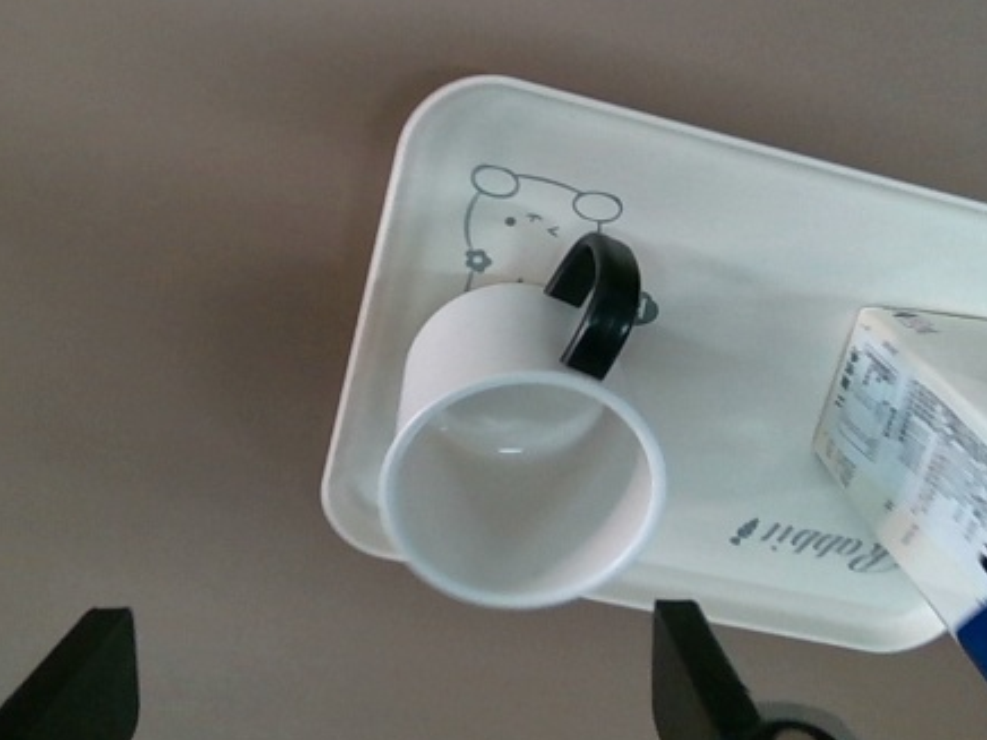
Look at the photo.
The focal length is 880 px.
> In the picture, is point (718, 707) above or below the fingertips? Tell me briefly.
Point (718, 707) appears below the fingertips in the picture.
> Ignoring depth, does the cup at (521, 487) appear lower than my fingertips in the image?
No.
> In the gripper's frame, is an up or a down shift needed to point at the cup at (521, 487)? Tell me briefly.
You'd move down.
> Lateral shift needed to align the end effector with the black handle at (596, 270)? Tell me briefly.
5.7 cm right.
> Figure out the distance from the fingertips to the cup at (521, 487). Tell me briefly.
About 21.2 cm.
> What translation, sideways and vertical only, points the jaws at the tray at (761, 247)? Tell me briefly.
Translate 13.3 cm right and 6.3 cm up.
